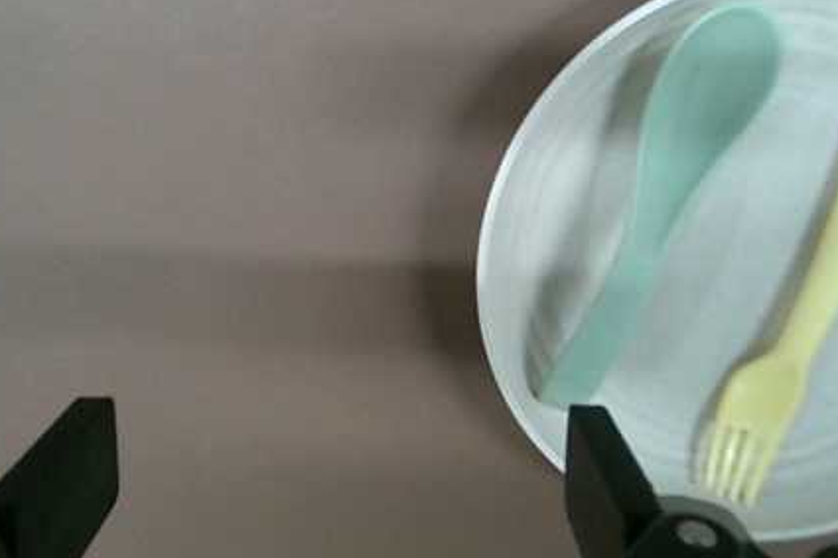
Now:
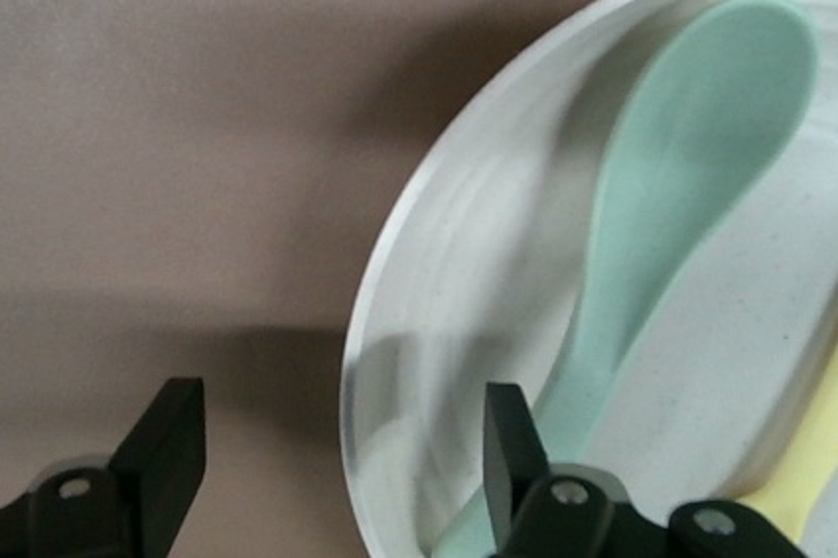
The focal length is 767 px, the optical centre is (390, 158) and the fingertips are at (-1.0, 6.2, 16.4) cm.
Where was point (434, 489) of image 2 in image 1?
[537, 352]
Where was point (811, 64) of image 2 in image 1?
[782, 46]
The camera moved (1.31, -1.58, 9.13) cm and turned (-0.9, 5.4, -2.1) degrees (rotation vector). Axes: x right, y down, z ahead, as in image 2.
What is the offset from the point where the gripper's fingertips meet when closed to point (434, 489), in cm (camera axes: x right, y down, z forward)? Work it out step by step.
Same point in image 1: (537, 352)
Lens distortion: small
With the camera's turn undone = (537, 352) rotated by (0.9, -5.4, 2.1) degrees = (456, 341)
Shift in y = 341 − 489 = -148 px
Pixels from centre = 341 − 158 = 183 px
Depth = (focal length × move down − pixels from centre × move ahead) ÷ shift = (767 × (-1.58) − 183 × 9.13) ÷ (-148) = (-1211.86 − 1670.79) ÷ (-148) = -2882.65 ÷ (-148) = 19.5 cm
Right of the camera = (x − centre x) × depth ÷ focal length = (434 − 390) × 19.5 ÷ 767 = 1.1 cm
Down from the camera = (y − centre y) × depth ÷ focal length = (489 − 158) × 19.5 ÷ 767 = 8.4 cm
From the fingertips = (right, down, depth) − fingertips = (1.1, 8.4, 19.5) − (-1.0, 6.2, 16.4) = (2.1, 2.2, 3.1) cm
Between the fingers? no
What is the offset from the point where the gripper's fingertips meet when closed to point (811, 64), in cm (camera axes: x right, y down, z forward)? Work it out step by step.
Same point in image 1: (782, 46)
Lens distortion: small
With the camera's turn undone = (782, 46) rotated by (0.9, -5.4, 2.1) degrees = (699, 51)
Shift in x = 699 − 811 = -112 px
Pixels from centre = 699 − 390 = 309 px
Depth = (focal length × move right − pixels from centre × move ahead) ÷ shift = (767 × 1.31 − 309 × 9.13) ÷ (-112) = (1004.77 − 2821.17) ÷ (-112) = -1816.4 ÷ (-112) = 16.2 cm
Right of the camera = (x − centre x) × depth ÷ focal length = (811 − 390) × 16.2 ÷ 767 = 8.9 cm
Down from the camera = (y − centre y) × depth ÷ focal length = (64 − 158) × 16.2 ÷ 767 = -2.0 cm
From the fingertips = (right, down, depth) − fingertips = (8.9, -2.0, 16.2) − (-1.0, 6.2, 16.4) = (9.9, -8.2, -0.2) cm
Between the fingers? no
